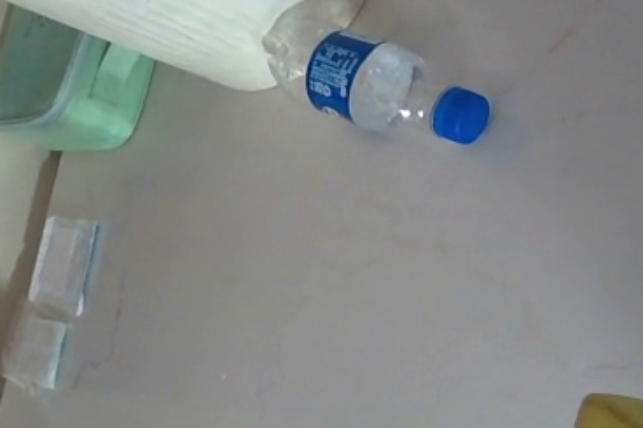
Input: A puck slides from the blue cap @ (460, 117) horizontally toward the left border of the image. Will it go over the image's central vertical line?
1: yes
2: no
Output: 1
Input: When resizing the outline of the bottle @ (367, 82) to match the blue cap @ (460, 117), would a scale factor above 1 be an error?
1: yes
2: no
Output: 1
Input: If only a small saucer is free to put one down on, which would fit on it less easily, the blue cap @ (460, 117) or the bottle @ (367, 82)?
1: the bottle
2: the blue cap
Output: 1
